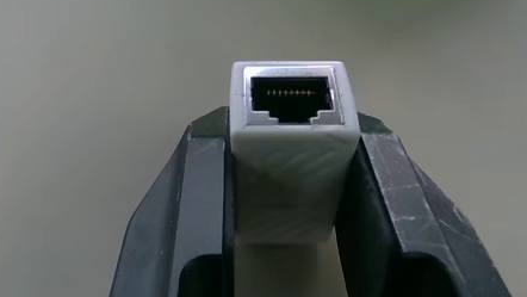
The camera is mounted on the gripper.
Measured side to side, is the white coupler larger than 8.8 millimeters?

Yes.

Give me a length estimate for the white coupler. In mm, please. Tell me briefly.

Approximately 34 millimeters.

